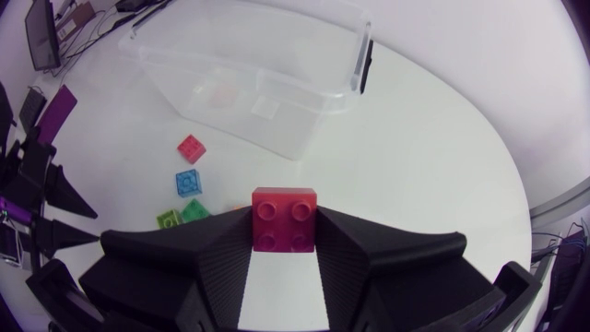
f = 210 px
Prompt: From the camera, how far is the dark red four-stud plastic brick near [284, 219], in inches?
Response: 4 in.

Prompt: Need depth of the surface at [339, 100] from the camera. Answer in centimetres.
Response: 14 cm.

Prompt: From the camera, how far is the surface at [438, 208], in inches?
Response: 11 in.

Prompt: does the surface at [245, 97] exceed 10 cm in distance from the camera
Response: Yes.

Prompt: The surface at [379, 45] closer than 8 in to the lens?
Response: No.

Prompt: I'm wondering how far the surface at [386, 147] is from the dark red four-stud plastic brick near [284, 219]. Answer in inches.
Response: 11 in.

